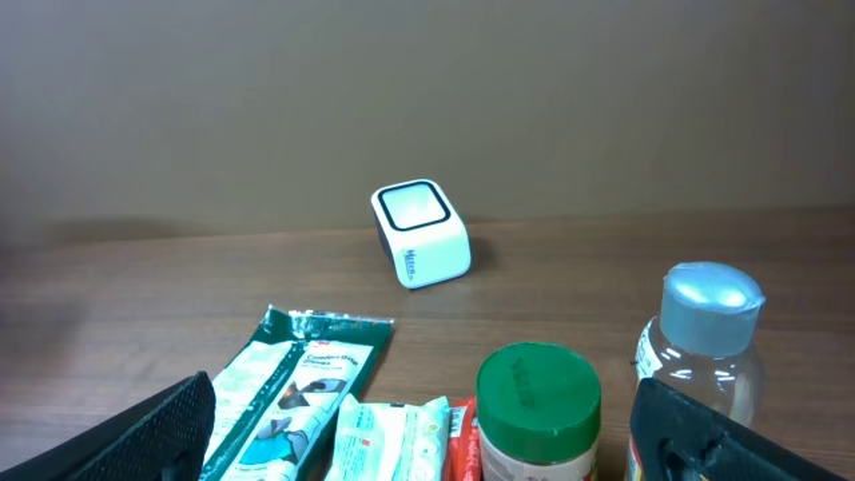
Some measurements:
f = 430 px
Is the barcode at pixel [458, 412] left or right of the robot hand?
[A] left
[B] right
[B] right
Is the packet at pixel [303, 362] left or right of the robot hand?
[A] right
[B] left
[B] left
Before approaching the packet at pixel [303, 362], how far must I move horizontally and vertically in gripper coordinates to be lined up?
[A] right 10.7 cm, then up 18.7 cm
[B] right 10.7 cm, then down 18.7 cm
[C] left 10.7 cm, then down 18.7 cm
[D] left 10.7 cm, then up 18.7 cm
[C] left 10.7 cm, then down 18.7 cm
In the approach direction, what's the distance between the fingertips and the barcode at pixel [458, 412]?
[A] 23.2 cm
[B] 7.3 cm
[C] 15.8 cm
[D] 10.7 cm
[C] 15.8 cm
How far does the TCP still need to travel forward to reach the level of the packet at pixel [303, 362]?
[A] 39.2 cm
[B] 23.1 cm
[B] 23.1 cm
